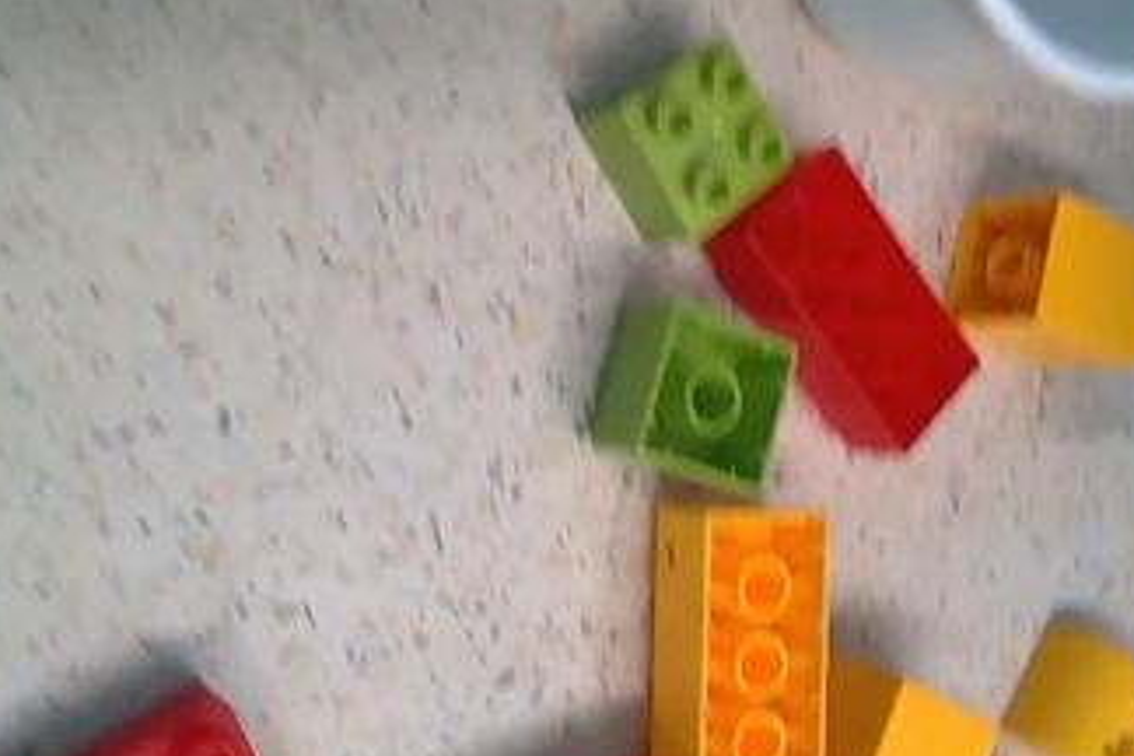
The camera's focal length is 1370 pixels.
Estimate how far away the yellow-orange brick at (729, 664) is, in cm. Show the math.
True size ≈ 3.7 cm
Edges: (656, 662), (828, 667)
Size in the image = √((828 - 656)² + (667 - 662)²) = 172 px
Distance from the camera = focal length · true size / size in the image = 1370 · 3.7 / 172 = 29.5 cm
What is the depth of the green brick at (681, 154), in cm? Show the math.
True size ≈ 3.6 cm
Edges: (620, 190), (768, 105)
Size in the image = √((768 - 620)² + (190 - 105)²) = 171 px
Distance from the camera = focal length · true size / size in the image = 1370 · 3.6 / 171 = 28.8 cm
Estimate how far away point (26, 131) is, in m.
0.232
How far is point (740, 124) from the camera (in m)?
0.283
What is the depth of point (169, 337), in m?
0.244
